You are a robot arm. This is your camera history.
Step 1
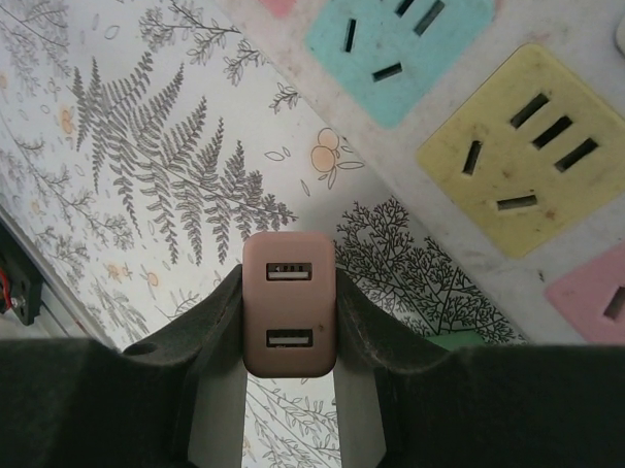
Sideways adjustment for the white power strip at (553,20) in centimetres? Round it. 5 cm to the right
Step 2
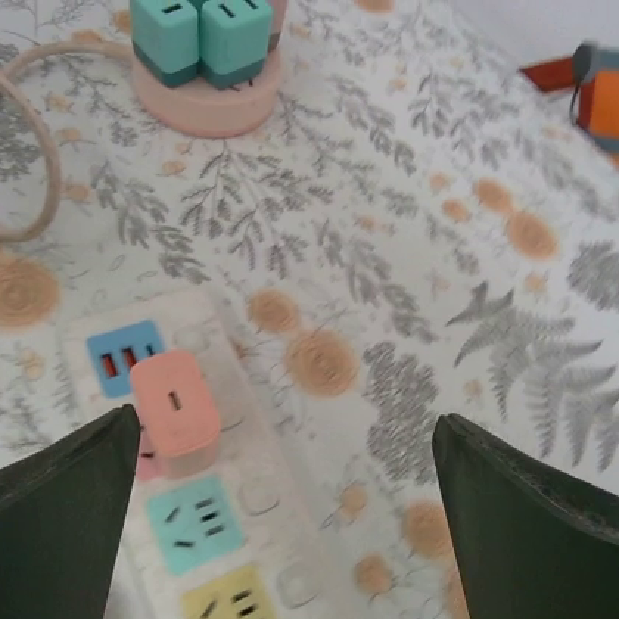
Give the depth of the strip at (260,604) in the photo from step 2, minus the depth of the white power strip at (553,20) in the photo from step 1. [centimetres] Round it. 17 cm
